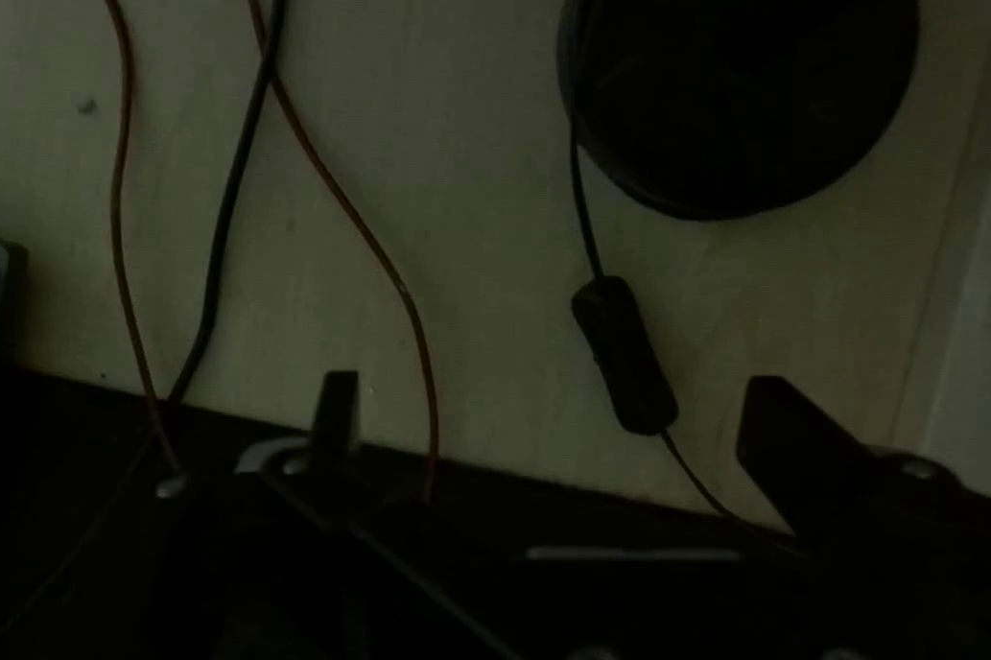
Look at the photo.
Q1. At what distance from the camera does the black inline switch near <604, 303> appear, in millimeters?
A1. Roughly 247 millimeters from the viewpoint.

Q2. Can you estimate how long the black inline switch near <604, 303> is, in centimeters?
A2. 6.0 centimeters.

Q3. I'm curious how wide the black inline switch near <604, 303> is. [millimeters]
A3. It measures about 19 millimeters.

